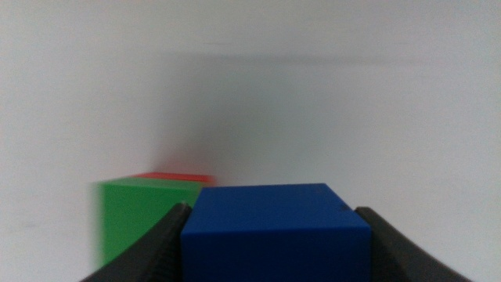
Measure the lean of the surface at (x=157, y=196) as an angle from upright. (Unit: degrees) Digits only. 80
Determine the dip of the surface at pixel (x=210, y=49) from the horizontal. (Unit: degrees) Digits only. 0
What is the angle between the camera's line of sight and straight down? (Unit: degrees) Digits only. 6
